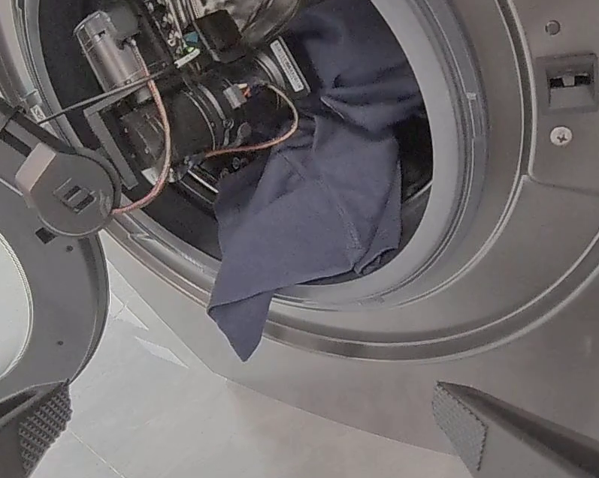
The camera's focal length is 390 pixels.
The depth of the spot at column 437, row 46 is 12.9 centimeters.
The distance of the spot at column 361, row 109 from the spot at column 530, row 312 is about 16.2 centimeters.
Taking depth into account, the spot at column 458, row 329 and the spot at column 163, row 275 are 30.7 centimeters apart.
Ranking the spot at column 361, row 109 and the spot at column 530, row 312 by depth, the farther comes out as the spot at column 361, row 109.
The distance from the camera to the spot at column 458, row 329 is 25.6 centimeters.
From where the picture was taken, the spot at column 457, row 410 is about 9.8 centimeters away.
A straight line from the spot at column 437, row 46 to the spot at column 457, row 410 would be 11.9 centimeters long.
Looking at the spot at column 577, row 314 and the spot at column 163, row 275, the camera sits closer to the spot at column 577, row 314.
